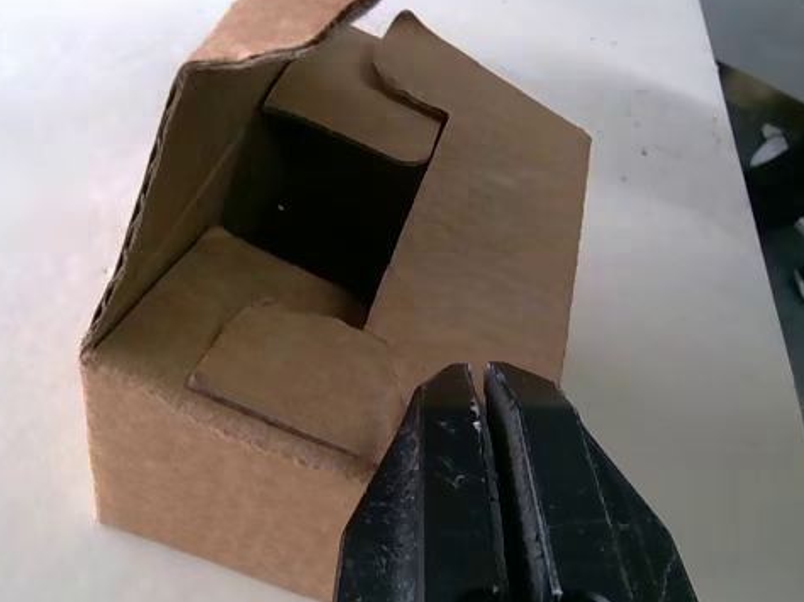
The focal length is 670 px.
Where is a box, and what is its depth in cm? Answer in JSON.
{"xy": [223, 372], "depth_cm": 9.3}
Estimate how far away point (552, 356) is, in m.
0.115
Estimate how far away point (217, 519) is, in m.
0.112
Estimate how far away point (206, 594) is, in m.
0.123
